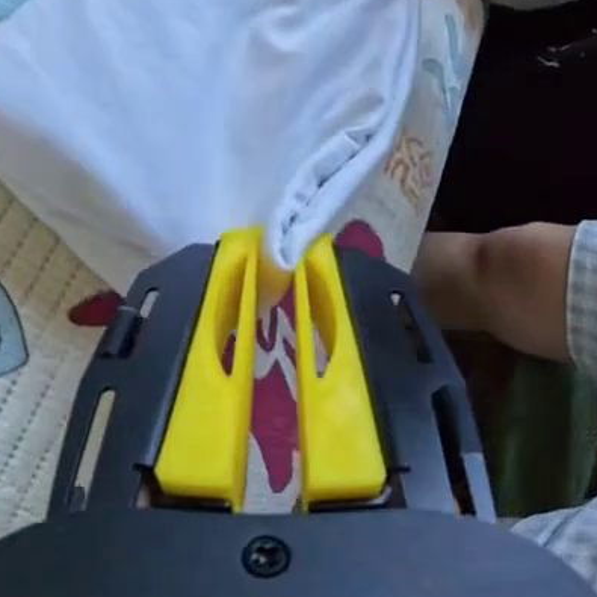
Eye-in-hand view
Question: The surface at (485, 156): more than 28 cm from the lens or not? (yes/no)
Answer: Yes

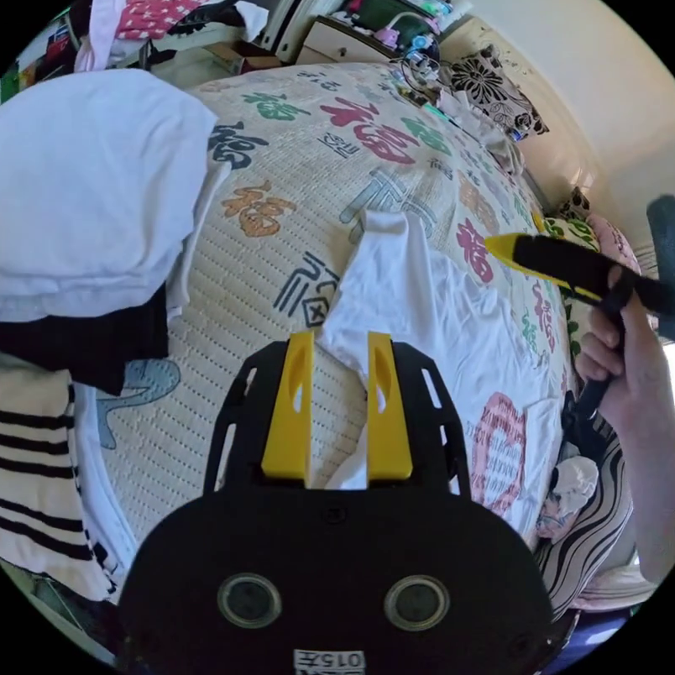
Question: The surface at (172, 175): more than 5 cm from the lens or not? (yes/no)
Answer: Yes

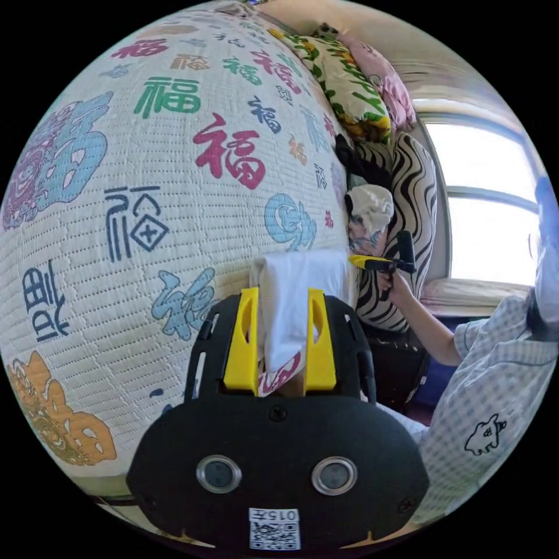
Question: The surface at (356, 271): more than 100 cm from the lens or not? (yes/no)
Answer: No

